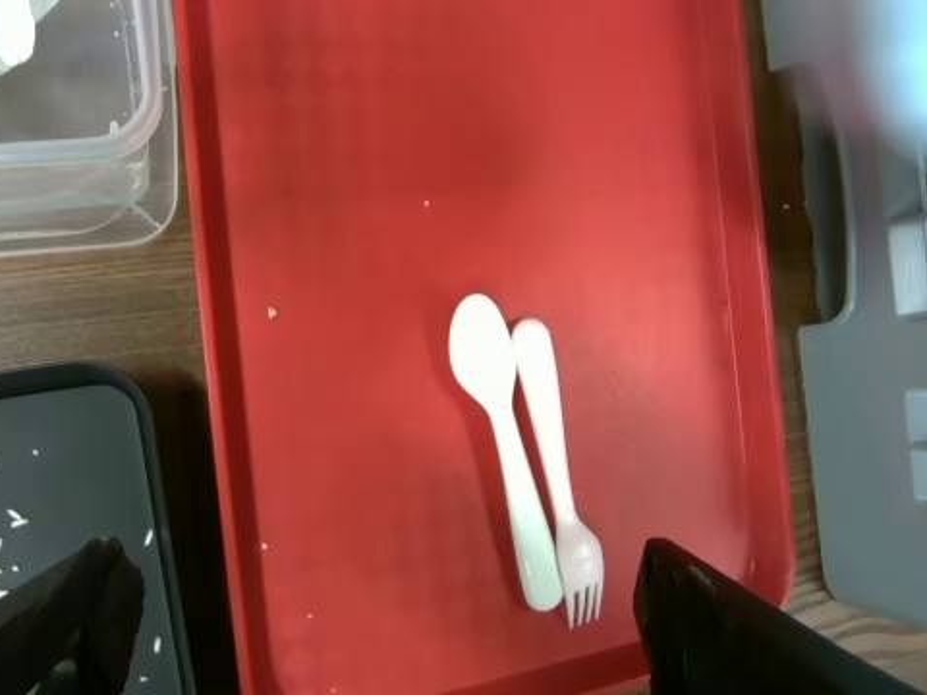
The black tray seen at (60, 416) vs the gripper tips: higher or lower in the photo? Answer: Higher
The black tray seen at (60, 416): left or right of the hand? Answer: Left
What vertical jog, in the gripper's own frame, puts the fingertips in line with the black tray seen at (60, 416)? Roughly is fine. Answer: Down: 6 cm
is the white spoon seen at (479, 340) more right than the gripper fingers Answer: Yes
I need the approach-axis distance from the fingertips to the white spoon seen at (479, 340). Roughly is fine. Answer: About 20 cm
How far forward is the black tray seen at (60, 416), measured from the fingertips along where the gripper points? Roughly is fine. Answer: About 15 cm
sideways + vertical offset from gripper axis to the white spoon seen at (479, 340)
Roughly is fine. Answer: Right: 4 cm, then down: 5 cm
